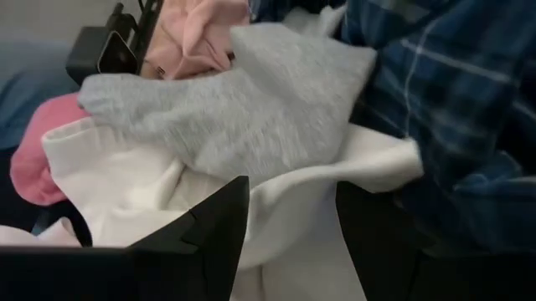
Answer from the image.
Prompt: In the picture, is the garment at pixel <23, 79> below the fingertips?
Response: No.

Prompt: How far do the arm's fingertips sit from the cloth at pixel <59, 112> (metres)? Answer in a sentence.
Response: The cloth at pixel <59, 112> is located 0.193 metres from the end effector's fingertips.

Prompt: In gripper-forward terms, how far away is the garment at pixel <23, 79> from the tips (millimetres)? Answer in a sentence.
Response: The fingertips would come level with the garment at pixel <23, 79> after a forward move of 170 millimetres.

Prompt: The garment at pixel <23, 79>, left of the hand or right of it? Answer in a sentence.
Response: The garment at pixel <23, 79> lies to the gripper's left.

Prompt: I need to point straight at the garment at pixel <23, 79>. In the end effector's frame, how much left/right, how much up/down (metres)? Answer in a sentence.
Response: The in-plane displacement from the gripper axis to the garment at pixel <23, 79> amounts to 0.243 metres to the left and 0.030 metres up.

